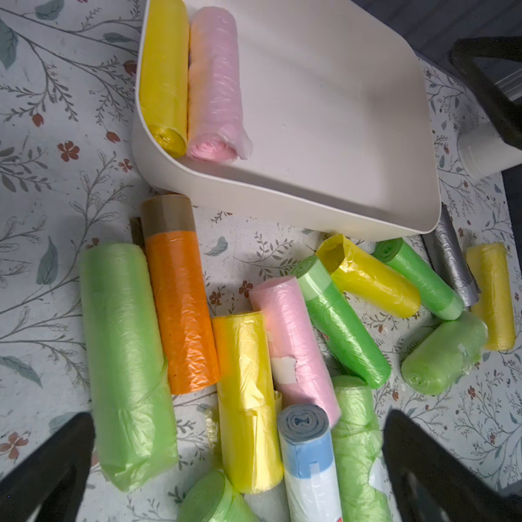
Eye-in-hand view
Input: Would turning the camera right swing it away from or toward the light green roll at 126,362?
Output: away from
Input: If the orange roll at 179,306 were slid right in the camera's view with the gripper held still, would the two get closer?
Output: yes
